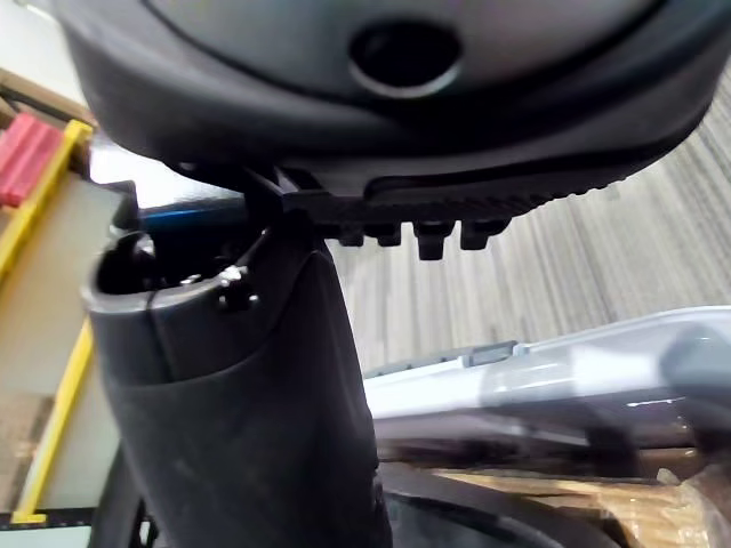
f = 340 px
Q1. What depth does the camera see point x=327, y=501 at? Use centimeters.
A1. Around 7.9 centimeters

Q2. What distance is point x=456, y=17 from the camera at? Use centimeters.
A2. Around 4.3 centimeters

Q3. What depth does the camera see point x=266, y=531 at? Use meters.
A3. Around 0.072 meters

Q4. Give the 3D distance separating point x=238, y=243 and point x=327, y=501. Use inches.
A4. Around 2.4 inches

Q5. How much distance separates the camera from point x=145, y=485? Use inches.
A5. Around 2.8 inches

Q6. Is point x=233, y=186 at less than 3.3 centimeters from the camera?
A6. No

